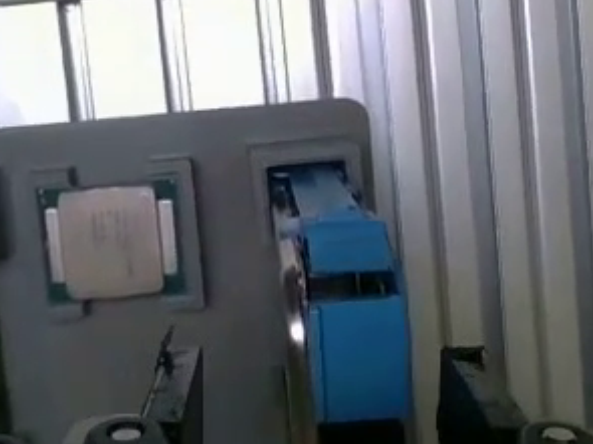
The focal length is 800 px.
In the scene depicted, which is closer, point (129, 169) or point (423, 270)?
point (129, 169)

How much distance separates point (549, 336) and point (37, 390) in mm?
208

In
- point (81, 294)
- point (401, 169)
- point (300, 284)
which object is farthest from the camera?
point (401, 169)

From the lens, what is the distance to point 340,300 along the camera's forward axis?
17.2cm

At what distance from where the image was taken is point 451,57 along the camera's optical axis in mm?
318

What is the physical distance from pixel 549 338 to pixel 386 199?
8.9 centimetres

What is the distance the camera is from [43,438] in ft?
1.056

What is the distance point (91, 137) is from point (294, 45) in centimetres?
8.8

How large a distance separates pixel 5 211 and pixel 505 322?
0.204 metres

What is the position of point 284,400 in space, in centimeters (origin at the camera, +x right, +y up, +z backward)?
(-0.5, -7.1, -32.7)

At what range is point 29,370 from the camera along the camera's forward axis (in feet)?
1.040

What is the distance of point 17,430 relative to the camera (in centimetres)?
32.1

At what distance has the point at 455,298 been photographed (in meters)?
0.333

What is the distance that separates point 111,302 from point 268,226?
0.226ft

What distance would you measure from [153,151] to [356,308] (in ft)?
0.517

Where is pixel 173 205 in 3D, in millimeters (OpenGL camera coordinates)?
(-47, 6, -301)

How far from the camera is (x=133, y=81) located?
309mm

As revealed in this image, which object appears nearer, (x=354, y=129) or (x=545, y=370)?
(x=354, y=129)

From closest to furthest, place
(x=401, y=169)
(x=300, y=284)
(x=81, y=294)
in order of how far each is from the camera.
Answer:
(x=300, y=284) < (x=81, y=294) < (x=401, y=169)

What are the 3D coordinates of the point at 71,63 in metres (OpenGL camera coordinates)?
(-0.090, 0.063, -0.308)

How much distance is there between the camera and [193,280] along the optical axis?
0.307m

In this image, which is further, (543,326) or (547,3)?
(543,326)

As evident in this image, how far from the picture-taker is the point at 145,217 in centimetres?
29.8
